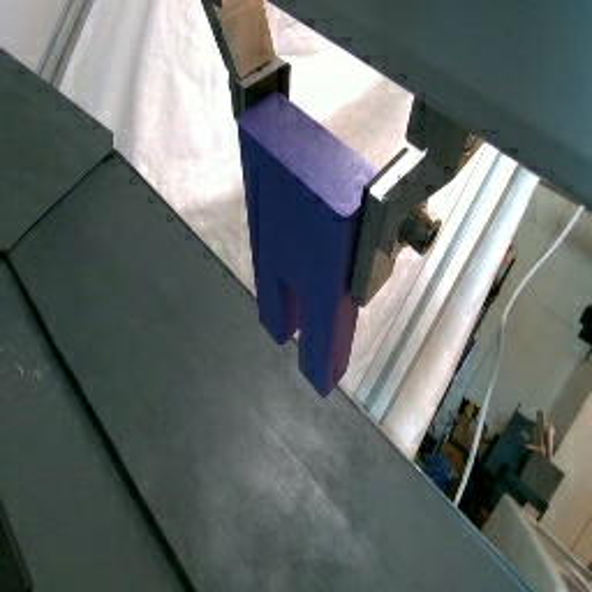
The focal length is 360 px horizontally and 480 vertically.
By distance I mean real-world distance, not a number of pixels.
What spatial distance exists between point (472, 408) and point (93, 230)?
4729mm

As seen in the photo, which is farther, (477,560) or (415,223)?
(477,560)

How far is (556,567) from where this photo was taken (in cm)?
67.6

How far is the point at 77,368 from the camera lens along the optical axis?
374mm

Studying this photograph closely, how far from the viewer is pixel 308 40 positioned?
0.61 m

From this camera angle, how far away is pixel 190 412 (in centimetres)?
36.0

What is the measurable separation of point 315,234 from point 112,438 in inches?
11.78

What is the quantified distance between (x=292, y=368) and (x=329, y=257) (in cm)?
28.8

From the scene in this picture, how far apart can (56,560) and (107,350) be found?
7.11 inches

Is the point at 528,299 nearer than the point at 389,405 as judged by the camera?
No

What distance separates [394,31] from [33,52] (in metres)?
1.07

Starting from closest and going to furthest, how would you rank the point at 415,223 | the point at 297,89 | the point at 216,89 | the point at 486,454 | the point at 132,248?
the point at 415,223
the point at 132,248
the point at 297,89
the point at 216,89
the point at 486,454

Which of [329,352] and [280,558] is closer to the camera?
[329,352]

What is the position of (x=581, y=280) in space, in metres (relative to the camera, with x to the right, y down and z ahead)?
(3.429, -0.154, 4.202)

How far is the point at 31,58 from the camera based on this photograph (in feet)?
2.79

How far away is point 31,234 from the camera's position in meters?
0.48

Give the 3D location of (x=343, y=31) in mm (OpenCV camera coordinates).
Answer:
(12, -43, 77)

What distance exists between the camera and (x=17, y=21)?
0.81 metres

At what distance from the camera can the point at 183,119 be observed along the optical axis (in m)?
0.67

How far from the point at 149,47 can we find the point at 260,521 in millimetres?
715

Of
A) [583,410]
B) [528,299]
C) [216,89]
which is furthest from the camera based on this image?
[528,299]

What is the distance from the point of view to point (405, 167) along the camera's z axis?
9.9cm

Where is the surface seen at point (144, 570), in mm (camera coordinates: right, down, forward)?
(-110, 156, 274)
